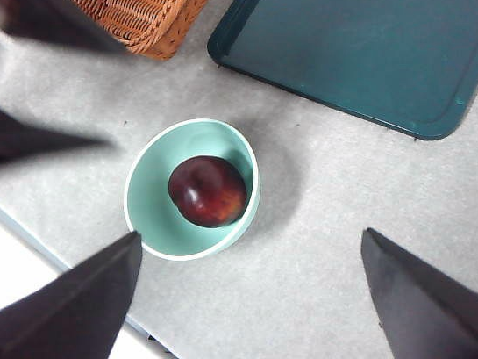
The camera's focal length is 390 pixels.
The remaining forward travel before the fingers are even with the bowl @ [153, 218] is 18.4 centimeters.
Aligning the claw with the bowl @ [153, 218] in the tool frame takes 8.3 centimeters to the left and 10.4 centimeters down.
